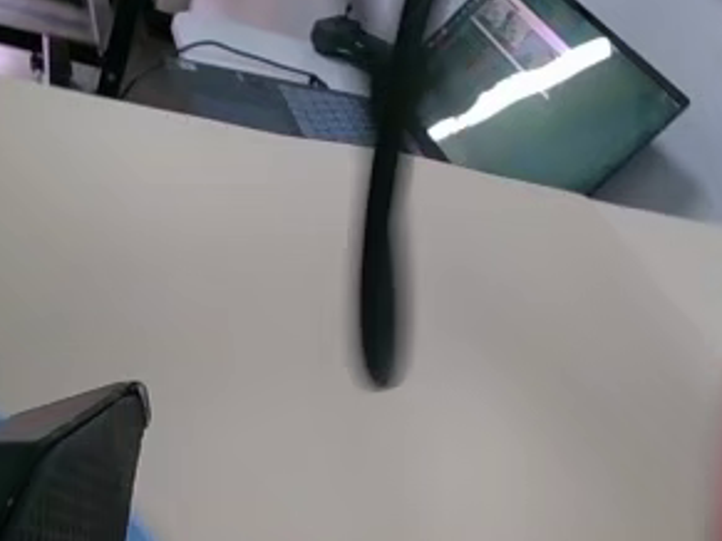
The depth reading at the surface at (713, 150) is 85.9cm.
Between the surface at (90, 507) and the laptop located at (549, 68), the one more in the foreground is the surface at (90, 507).
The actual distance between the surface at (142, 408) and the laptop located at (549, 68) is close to 90.0cm.
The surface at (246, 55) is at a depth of 107.5cm.
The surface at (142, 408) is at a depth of 10.4cm.
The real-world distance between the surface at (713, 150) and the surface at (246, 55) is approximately 49.8cm.
